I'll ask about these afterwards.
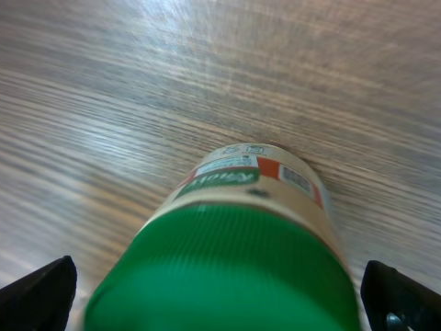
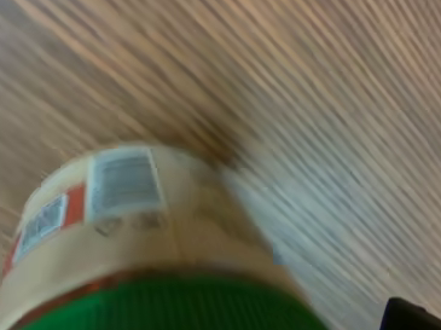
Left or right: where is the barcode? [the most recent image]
left
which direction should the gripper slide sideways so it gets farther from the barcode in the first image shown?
left
